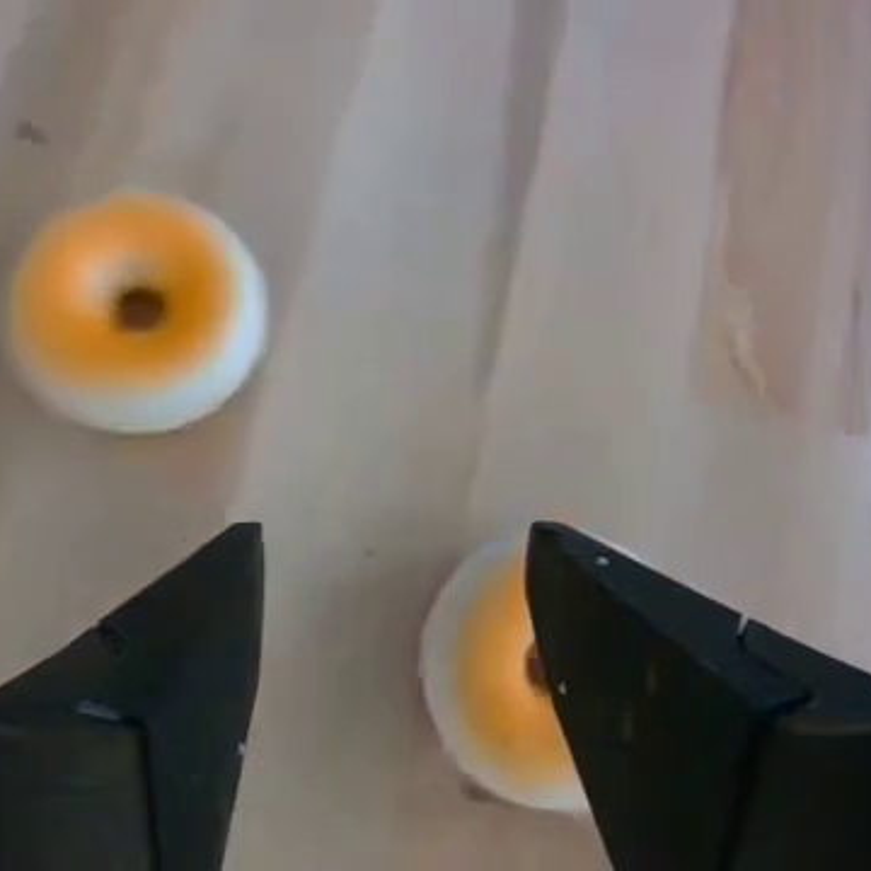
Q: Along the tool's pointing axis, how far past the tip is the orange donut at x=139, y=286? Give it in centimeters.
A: around 5 cm
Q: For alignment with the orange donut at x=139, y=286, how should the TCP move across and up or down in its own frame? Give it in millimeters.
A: 48 mm left, then 29 mm up
